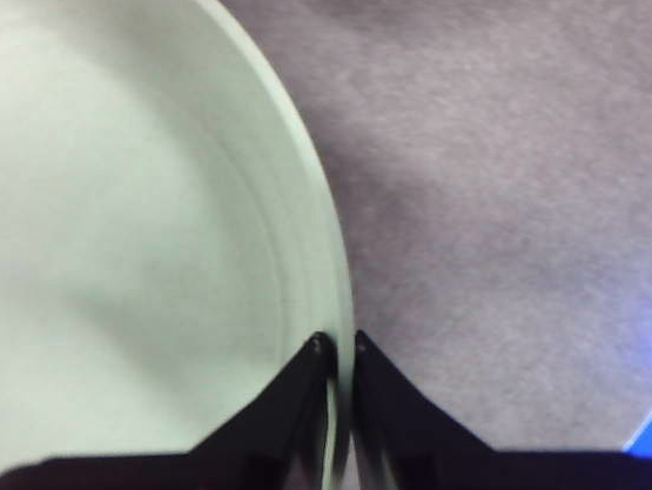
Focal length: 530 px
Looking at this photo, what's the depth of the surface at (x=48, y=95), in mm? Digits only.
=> 159
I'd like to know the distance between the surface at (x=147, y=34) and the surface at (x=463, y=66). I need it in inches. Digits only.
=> 3.8
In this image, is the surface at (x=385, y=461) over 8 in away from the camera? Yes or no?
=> no
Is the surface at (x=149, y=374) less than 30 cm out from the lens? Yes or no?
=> yes
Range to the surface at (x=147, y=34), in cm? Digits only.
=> 14.0
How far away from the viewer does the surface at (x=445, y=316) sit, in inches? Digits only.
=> 6.9
